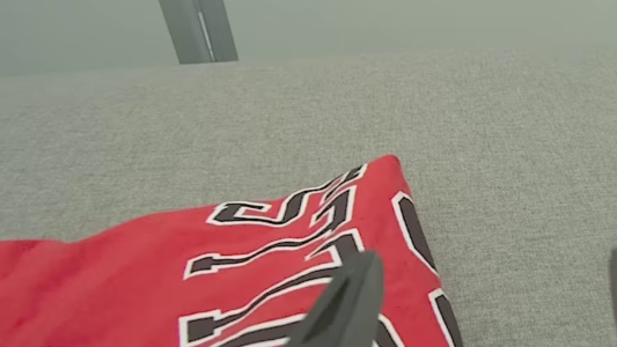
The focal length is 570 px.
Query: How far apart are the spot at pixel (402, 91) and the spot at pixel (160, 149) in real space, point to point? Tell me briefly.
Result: They're about 0.149 metres apart.
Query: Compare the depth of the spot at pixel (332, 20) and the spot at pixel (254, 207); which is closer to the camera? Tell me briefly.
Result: It's the spot at pixel (254, 207).
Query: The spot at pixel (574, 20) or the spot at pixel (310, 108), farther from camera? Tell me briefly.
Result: The spot at pixel (574, 20) is farther.
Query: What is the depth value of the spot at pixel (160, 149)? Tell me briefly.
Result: Depth: 0.347 metres.
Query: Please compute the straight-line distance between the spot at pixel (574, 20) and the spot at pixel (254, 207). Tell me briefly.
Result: About 0.607 metres apart.
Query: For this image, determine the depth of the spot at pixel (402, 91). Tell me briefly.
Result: About 0.381 metres from the camera.
